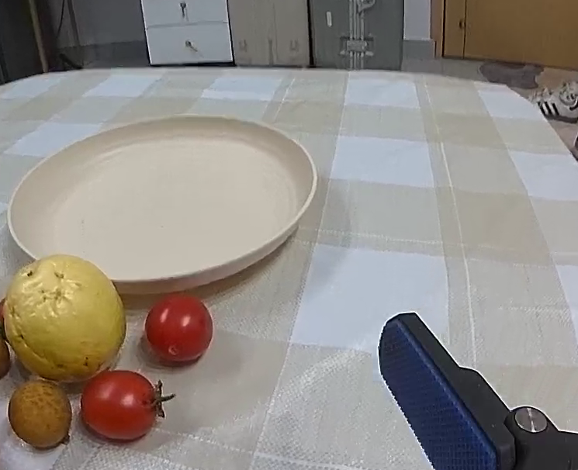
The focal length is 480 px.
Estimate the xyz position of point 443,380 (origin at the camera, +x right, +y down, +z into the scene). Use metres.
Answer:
(0.031, 0.029, 0.088)

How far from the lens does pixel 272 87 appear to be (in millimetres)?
498

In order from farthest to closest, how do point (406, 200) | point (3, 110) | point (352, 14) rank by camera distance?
point (352, 14)
point (3, 110)
point (406, 200)

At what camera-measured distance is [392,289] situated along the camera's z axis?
249 millimetres

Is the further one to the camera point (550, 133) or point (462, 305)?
point (550, 133)

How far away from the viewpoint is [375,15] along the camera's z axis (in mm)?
1531

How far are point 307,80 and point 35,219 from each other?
341 mm

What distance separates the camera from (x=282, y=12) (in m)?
1.589

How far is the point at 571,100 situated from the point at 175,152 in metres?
1.662

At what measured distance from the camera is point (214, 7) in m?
1.602

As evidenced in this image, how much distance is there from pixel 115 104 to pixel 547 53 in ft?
7.230

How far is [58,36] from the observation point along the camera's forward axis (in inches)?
78.44

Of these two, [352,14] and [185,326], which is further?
[352,14]

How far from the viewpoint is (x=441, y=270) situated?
26.1 cm

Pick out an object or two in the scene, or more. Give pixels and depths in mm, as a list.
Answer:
- red tomato (178, 327): 194 mm
- pale yellow guava (64, 318): 163 mm
- small brown longan (39, 412): 156 mm

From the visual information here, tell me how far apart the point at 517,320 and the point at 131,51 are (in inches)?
88.99

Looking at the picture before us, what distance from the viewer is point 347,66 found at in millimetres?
1662

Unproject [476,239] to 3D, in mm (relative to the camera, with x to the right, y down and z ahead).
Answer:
(118, 5, 282)
